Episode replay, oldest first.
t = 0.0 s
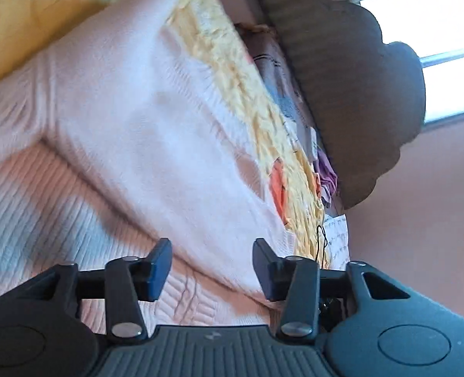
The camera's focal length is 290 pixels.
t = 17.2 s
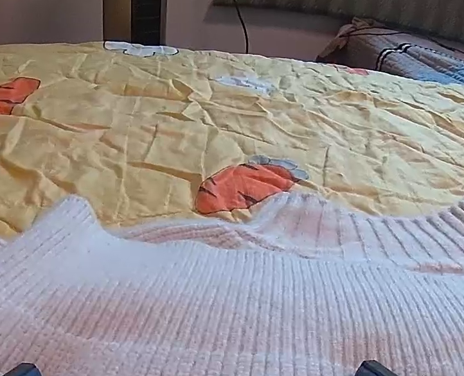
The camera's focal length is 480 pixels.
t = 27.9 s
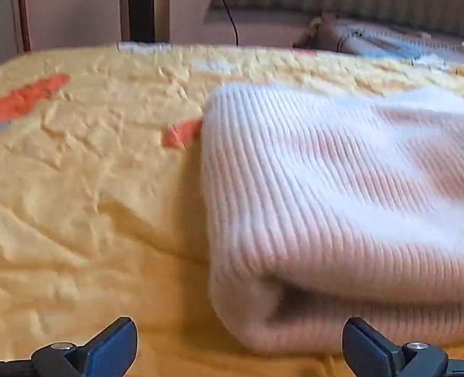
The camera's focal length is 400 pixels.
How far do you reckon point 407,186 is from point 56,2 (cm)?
Somewhere around 153.4cm.

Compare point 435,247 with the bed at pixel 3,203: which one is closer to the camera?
Point 435,247 is closest.

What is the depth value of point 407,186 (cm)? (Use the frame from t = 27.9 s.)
Around 21.7cm.

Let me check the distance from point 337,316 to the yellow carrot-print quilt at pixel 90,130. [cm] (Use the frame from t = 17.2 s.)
Just about 27.0cm.

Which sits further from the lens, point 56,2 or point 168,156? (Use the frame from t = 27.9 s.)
Point 56,2 is the more distant one.

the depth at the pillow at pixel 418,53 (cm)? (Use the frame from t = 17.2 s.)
Somewhere near 103.3cm.

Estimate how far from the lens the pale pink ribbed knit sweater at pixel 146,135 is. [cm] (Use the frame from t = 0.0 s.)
Around 22.5cm.

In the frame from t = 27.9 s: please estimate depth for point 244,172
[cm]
19.9cm, roughly.

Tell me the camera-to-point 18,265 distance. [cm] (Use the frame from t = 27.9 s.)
Point 18,265 sits about 22.0cm away.

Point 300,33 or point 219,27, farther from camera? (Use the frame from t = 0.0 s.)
That would be point 300,33.

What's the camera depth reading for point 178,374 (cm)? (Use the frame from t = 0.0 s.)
About 4.7cm.

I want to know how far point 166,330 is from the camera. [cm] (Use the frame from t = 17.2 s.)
Roughly 14.9cm.

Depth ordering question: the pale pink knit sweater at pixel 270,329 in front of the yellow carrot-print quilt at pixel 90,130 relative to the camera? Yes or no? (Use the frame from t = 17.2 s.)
yes

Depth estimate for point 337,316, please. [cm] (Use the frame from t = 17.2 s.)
That's 16.2cm.

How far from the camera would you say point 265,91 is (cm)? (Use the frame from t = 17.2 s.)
Roughly 50.4cm from the viewpoint.

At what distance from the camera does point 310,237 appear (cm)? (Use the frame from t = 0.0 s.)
About 76.4cm.

